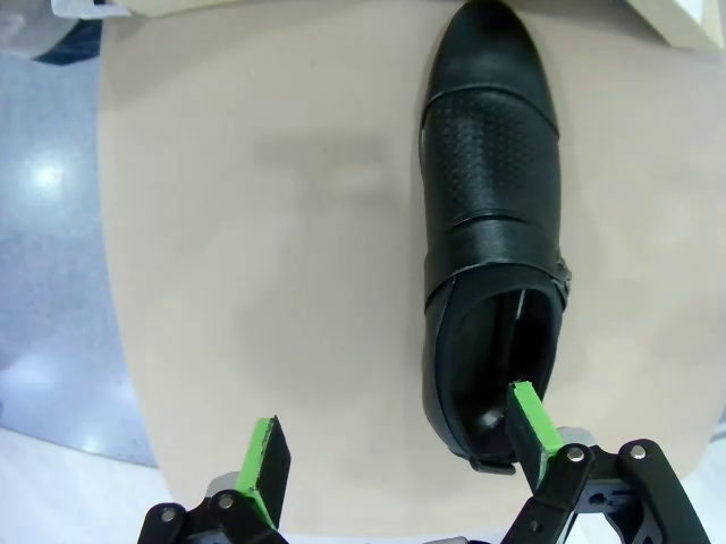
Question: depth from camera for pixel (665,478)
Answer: 73 millimetres

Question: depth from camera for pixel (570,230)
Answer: 268 millimetres

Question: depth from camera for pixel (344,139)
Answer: 249 millimetres

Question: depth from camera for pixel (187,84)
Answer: 235 millimetres

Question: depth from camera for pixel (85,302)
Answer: 1263 millimetres

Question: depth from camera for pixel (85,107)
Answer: 1054 millimetres

